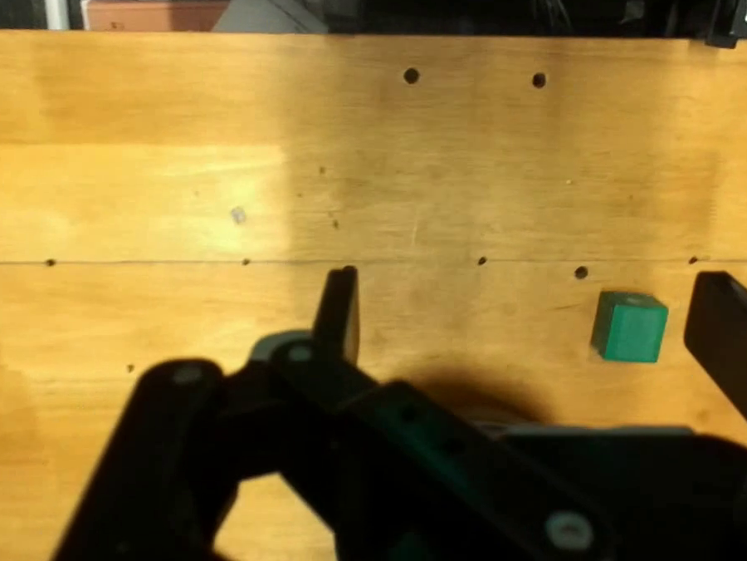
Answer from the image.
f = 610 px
How much is the width of the block? About 1.8 in
How much distance separates the camera from the block? About 15.8 in
